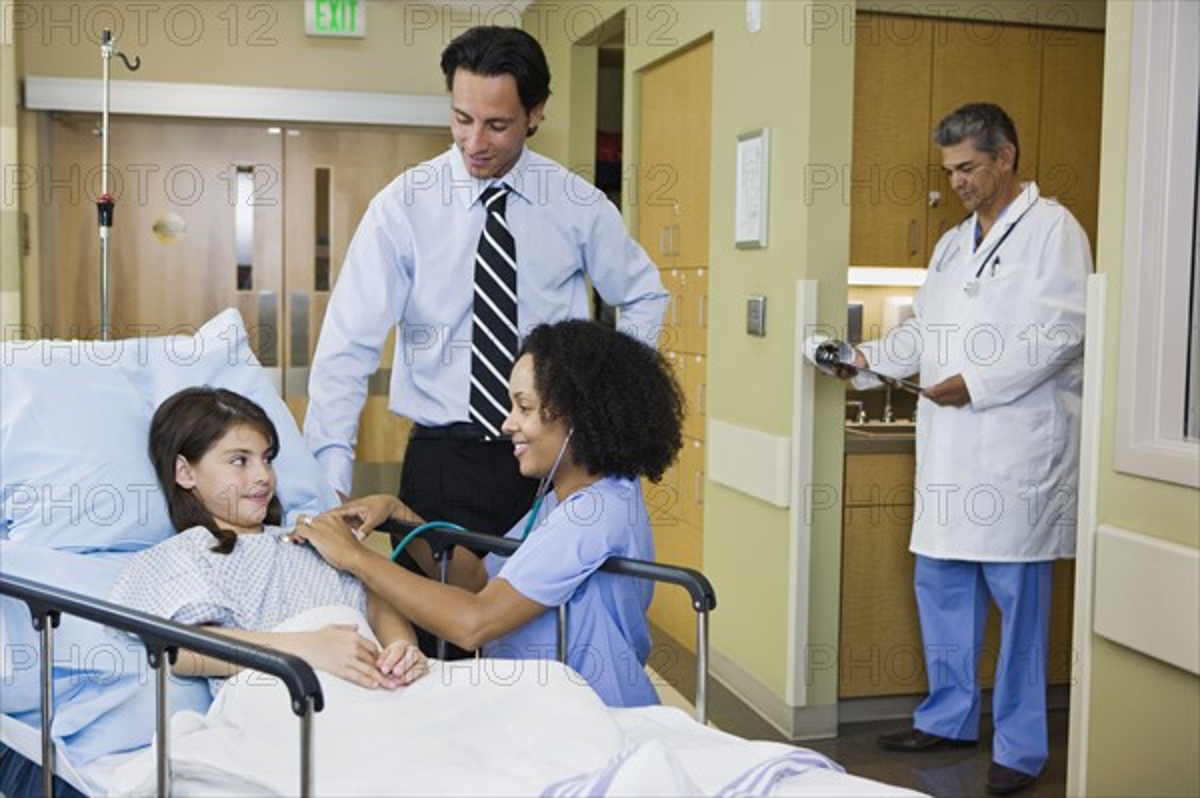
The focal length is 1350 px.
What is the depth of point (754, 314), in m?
3.990
